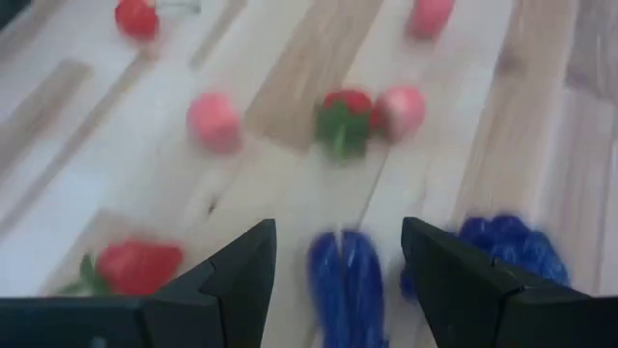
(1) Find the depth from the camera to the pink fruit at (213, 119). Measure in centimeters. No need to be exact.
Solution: 16 centimeters
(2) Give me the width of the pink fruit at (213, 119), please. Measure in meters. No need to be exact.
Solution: 0.03 meters
